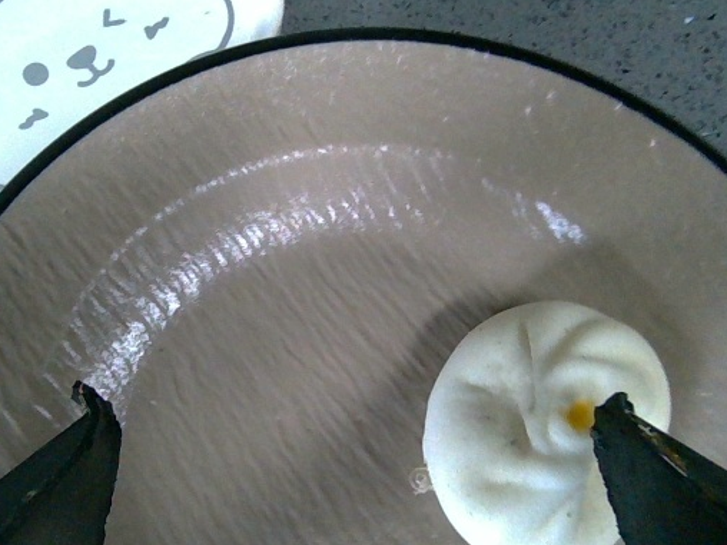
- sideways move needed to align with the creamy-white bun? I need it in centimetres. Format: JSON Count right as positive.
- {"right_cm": 3.5}
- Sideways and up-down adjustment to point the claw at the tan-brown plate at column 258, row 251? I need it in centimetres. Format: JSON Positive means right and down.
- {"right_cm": -2.0, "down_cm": -0.4}
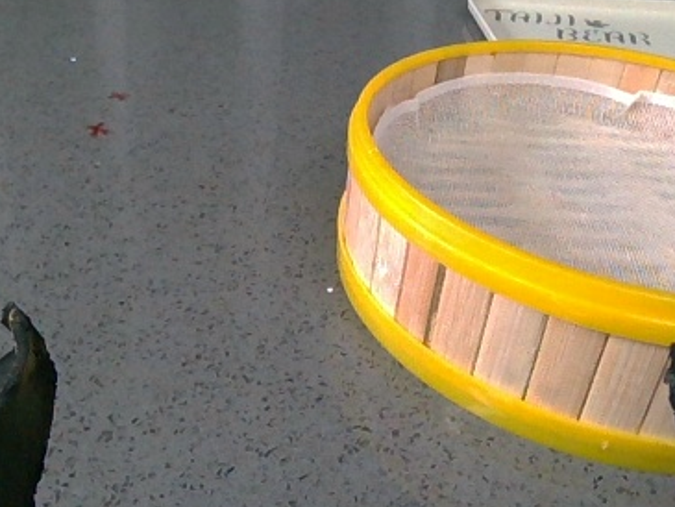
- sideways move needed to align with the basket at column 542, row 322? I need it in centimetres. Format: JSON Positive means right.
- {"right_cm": 6.9}
